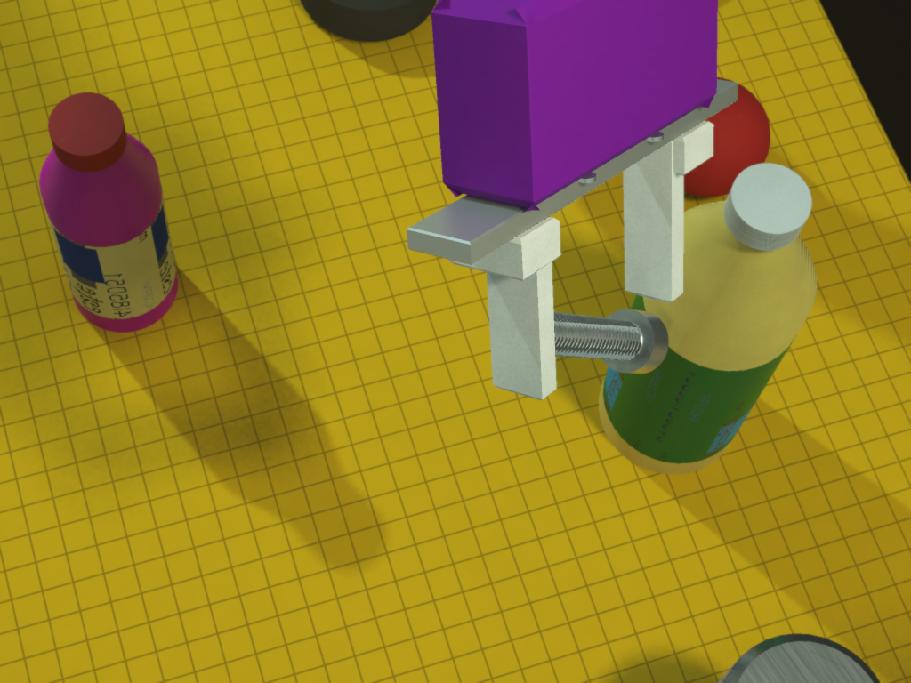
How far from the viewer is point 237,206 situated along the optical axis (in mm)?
818

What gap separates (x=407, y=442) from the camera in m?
0.77

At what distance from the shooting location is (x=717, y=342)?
646mm

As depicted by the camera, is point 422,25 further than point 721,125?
Yes

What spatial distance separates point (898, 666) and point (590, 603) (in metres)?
0.14

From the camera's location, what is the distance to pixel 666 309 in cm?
65.1

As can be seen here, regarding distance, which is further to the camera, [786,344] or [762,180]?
[786,344]

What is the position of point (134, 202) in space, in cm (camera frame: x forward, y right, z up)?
(69.3, -13.5, 5.9)

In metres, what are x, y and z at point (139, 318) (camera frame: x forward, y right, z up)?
(0.776, -0.149, 0.011)

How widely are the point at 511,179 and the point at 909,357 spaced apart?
1.527 ft

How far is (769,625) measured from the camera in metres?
0.75

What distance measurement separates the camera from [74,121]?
0.67 m

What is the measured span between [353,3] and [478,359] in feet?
0.64

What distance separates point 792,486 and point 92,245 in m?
0.34

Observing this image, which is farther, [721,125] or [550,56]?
[721,125]

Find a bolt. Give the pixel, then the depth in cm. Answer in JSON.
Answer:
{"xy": [614, 339], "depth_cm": 46.1}

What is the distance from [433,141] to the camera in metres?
0.84

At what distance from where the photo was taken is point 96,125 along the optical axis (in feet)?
2.18
